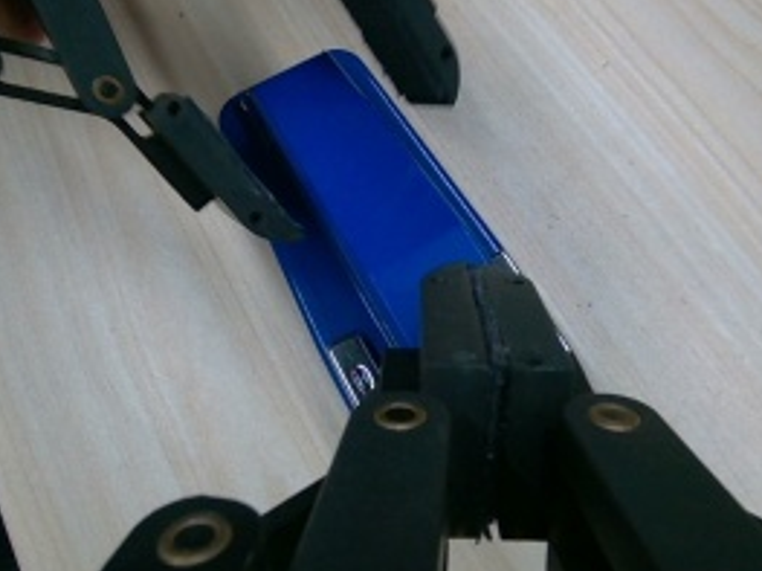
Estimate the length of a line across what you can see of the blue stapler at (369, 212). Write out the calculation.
True span ≈ 5.1 cm
Edge pixels: (280, 257), (446, 174)
Apparent span = √((446 − 280)² + (257 − 174)²) = 186 px
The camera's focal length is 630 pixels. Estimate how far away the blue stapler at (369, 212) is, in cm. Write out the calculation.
Distance from the camera = focal length × true span ÷ apparent span = 630 × 5.1 ÷ 186 = 17.3 cm
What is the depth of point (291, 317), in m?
0.178
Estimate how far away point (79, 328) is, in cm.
18.0
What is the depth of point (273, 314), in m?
0.179
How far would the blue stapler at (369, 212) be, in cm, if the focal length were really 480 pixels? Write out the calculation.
Distance from the camera = focal length × true span ÷ apparent span = 480 × 5.1 ÷ 186 = 13.2 cm
